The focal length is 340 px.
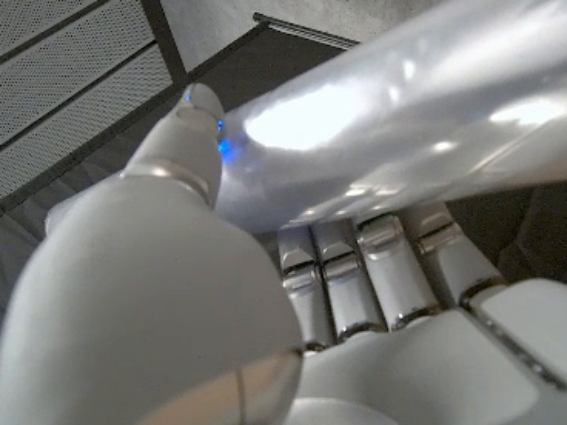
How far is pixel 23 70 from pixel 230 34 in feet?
2.23

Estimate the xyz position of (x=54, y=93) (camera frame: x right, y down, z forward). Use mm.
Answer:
(-797, -378, 1313)

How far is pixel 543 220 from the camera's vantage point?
1.773 feet

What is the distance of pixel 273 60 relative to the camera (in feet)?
2.92

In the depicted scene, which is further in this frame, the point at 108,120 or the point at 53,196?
the point at 108,120

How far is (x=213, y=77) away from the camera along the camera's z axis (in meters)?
0.86

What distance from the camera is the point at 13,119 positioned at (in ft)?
4.13

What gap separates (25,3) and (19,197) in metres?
0.83

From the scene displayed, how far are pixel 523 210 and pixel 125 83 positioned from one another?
4.729ft

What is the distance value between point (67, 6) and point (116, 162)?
0.86m

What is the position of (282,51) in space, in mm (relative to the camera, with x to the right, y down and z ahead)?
(3, -374, 917)

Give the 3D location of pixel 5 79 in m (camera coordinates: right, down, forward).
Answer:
(-0.884, -0.385, 1.211)

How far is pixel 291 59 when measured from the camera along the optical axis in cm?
89.2

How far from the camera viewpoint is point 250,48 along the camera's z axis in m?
0.93

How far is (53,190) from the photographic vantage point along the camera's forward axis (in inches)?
26.72

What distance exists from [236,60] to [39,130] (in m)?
0.86

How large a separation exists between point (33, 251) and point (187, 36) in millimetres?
1087

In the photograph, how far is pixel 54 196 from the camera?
0.67 meters

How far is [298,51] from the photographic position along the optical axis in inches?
36.04
